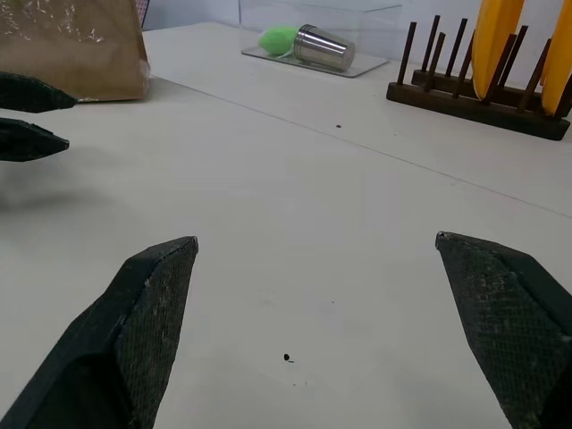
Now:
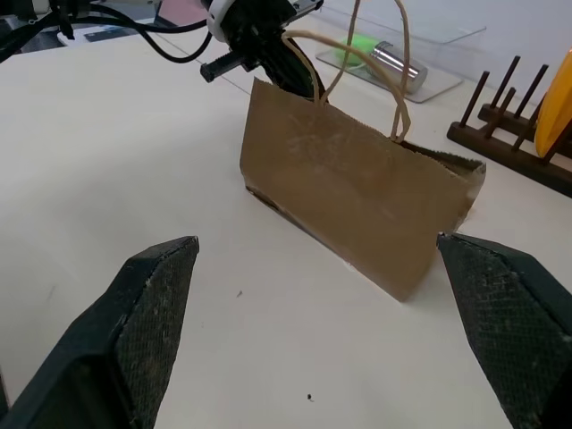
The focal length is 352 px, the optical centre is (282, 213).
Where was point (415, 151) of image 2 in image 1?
moved
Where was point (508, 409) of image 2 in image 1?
on the gripper
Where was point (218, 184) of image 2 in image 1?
[140, 155]
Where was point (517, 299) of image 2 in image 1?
on the gripper
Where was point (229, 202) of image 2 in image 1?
[155, 169]
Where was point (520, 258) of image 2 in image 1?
on the gripper
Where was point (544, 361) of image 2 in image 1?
on the gripper
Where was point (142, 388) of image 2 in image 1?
on the gripper
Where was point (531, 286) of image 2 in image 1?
on the gripper
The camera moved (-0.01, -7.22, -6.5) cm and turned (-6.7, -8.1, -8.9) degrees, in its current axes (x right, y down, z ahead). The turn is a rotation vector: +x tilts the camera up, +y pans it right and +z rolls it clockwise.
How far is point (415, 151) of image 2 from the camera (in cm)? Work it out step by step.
Same point in image 1: it moved, so can't triangulate
Estimated depth: about 24.5 cm
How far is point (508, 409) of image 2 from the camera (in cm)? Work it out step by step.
Same point in image 1: it moves with the camera, so can't triangulate
Estimated depth: about 7.1 cm
